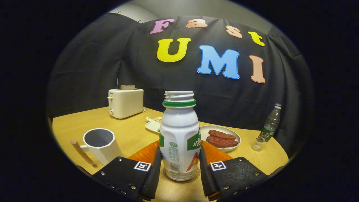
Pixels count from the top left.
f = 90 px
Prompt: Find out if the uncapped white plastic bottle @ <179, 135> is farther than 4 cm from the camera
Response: yes

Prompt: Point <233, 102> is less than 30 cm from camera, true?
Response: no

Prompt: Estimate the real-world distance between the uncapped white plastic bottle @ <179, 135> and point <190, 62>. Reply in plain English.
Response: 75.7 cm

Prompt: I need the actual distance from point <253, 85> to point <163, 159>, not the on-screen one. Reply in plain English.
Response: Just about 82.2 cm.

